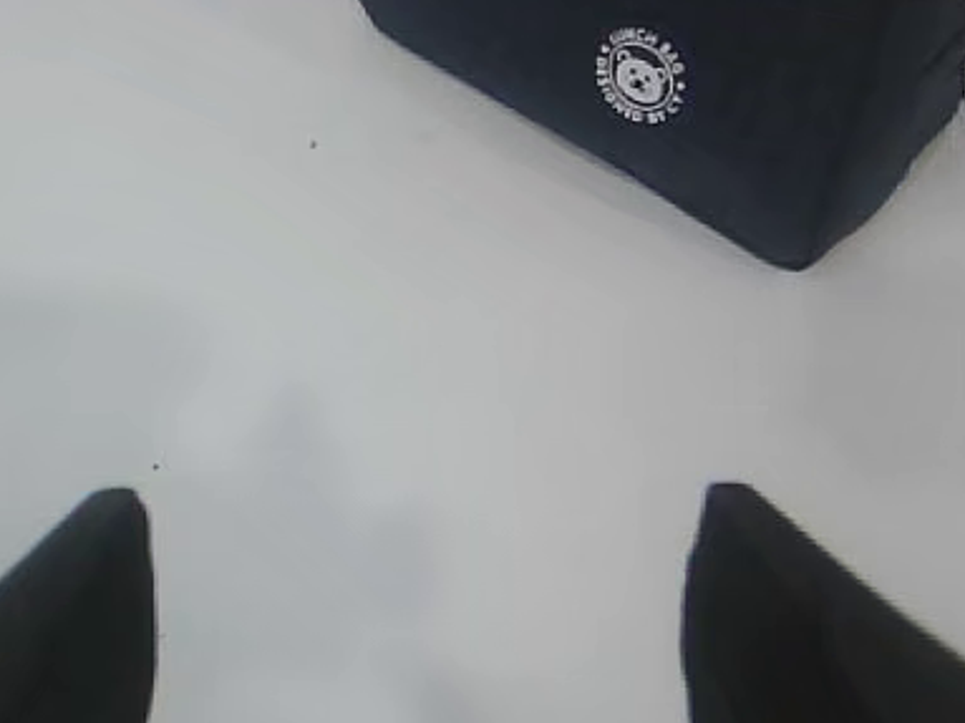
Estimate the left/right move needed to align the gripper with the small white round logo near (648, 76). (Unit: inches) 3.1 inches right
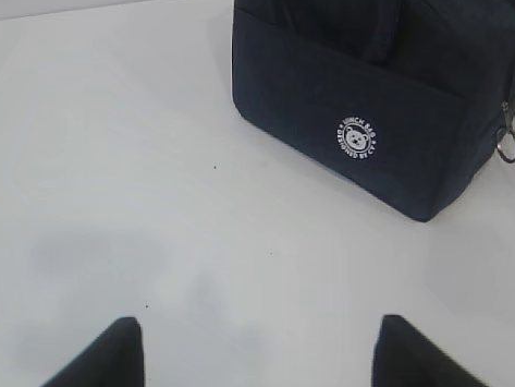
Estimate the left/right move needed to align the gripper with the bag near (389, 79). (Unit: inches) 3.6 inches right
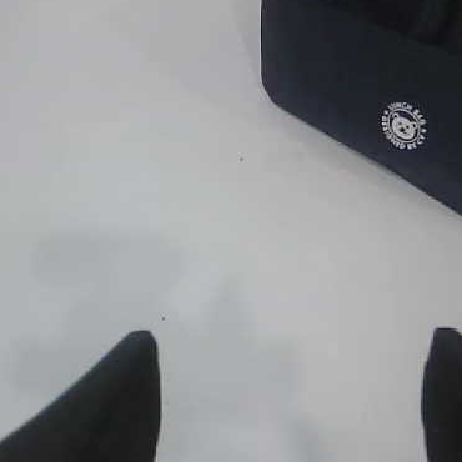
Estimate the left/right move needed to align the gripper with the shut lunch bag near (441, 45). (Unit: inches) 3.6 inches right
